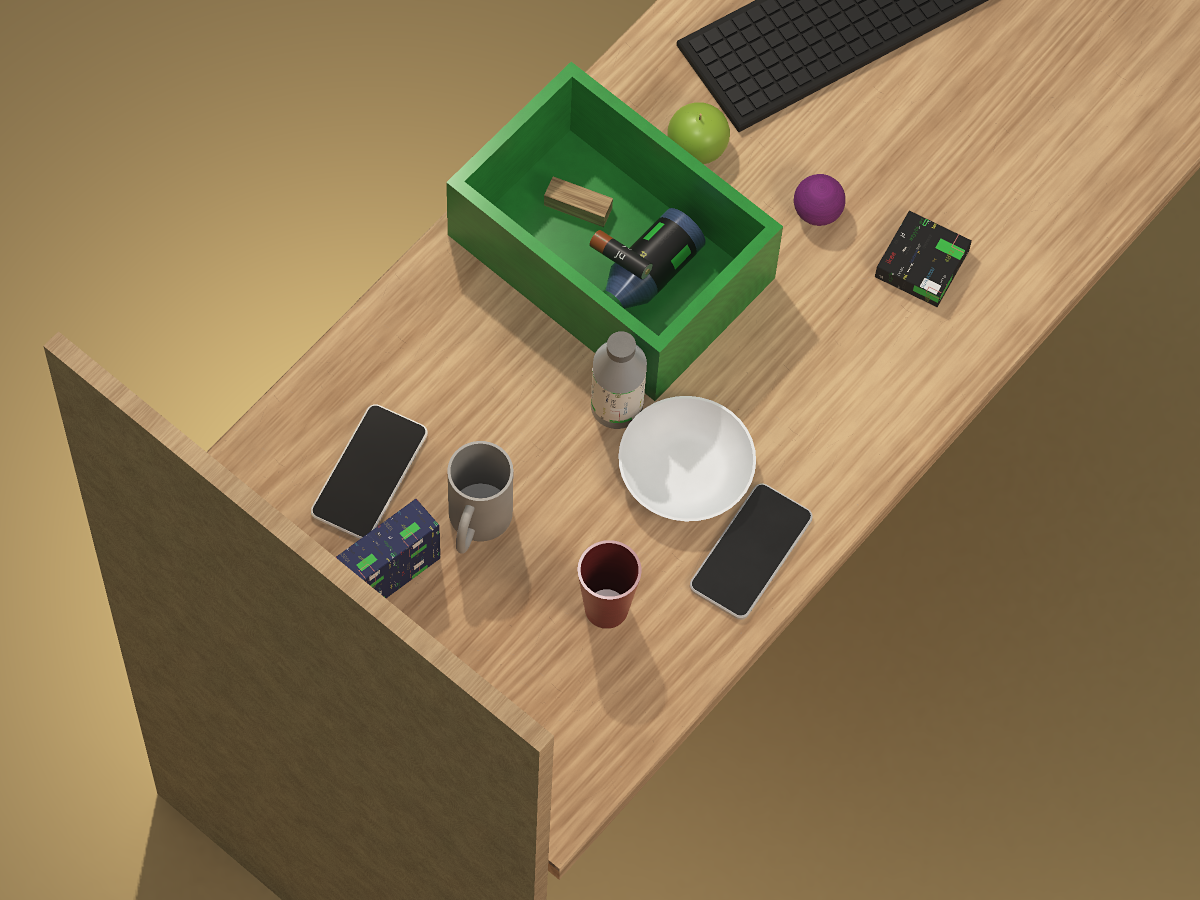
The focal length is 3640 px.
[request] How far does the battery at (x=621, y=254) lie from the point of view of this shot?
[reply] 389 centimeters
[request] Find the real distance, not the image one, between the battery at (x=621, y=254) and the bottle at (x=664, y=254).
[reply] 5 centimeters
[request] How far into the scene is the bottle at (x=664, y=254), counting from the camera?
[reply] 391 centimeters
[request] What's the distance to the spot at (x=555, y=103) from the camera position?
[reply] 394 centimeters
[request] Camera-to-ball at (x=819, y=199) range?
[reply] 395 centimeters
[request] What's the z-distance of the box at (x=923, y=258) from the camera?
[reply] 395 centimeters
